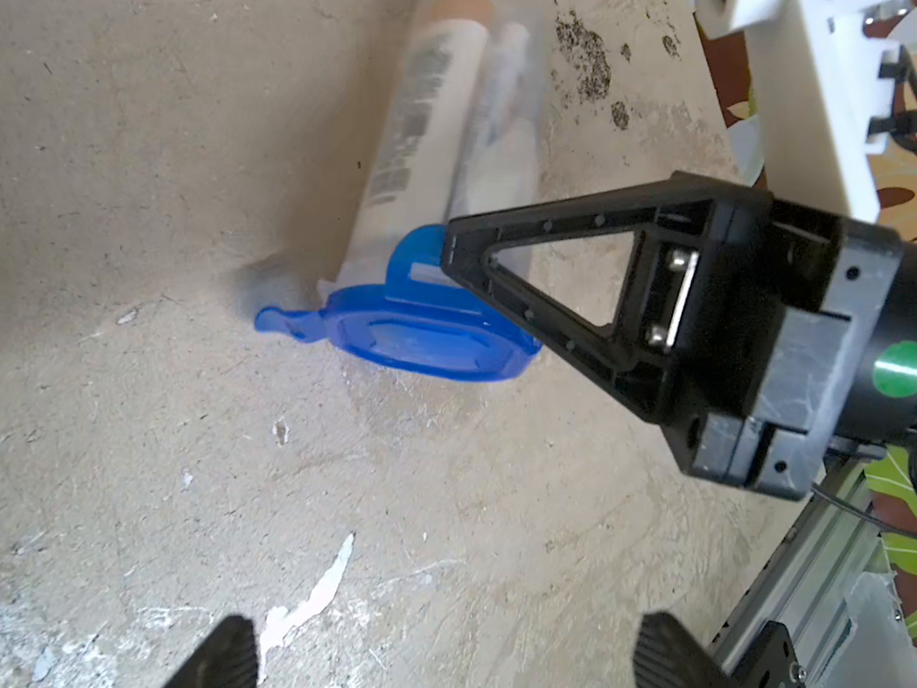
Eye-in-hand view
For the TCP to aim directly at the toiletry kit @ (x=419, y=98), the required in-plane correction is 15 mm left and 54 mm up.
The estimated depth of the toiletry kit @ (x=419, y=98) from the camera is 238 mm.
Distance from the fingertips to the blue lid @ (x=419, y=343): 123 mm.
